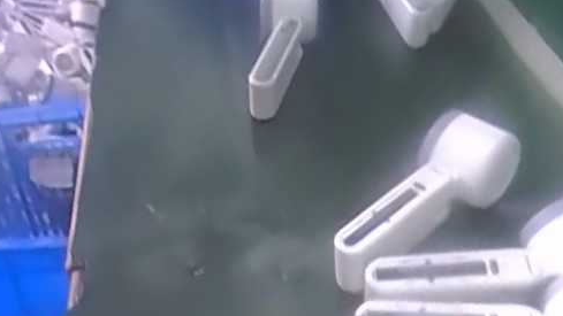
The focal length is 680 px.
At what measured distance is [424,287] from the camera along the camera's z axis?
39.7cm

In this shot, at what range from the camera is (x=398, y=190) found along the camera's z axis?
1.450 ft

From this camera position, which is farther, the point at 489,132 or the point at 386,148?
the point at 386,148

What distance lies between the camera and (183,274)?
45.3 cm

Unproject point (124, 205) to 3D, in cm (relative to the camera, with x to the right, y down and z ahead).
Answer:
(-11.5, 3.5, 50.3)

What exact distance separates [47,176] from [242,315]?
2.374 ft

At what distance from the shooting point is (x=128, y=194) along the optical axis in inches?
20.02

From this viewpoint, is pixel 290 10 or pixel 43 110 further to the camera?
pixel 43 110

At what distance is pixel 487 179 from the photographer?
1.527ft

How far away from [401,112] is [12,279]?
592 millimetres

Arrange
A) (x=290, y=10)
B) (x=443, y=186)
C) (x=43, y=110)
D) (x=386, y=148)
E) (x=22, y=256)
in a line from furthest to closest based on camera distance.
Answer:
(x=43, y=110), (x=22, y=256), (x=386, y=148), (x=290, y=10), (x=443, y=186)

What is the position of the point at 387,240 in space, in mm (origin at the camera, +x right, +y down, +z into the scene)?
(65, 51, 418)

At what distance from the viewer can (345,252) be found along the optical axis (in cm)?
41.4

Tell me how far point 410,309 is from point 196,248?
15.3 centimetres

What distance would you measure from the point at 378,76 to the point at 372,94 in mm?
20

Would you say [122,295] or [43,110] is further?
[43,110]

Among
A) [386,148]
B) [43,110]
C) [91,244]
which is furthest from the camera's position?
[43,110]

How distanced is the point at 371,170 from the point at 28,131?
587 mm

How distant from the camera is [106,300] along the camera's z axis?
0.46 m

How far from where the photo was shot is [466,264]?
0.40 metres

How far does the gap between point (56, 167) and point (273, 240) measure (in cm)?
70.4

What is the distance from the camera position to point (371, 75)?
711 mm

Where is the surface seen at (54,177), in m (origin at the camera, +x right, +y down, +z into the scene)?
(-0.361, 0.031, 1.087)
